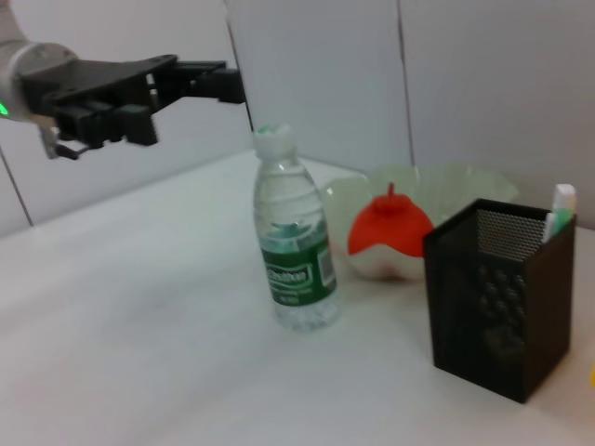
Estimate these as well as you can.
Q: As the camera sees it, how much left or right, up or down, and forward or back does the bottle at pixel x=290, y=222 need to travel to get to the pen holder at pixel x=500, y=285?
(a) 131 mm right; 39 mm down; 103 mm back (b) 131 mm left; 39 mm down; 103 mm back (c) 131 mm left; 39 mm up; 103 mm back (d) 131 mm right; 39 mm up; 103 mm back
A: a
Q: The pen holder at pixel x=500, y=285 narrower than 46 mm?
(a) No (b) Yes
A: a
Q: is a 86 mm opening between the fingers wide enough for the bottle?
(a) Yes (b) No
A: a
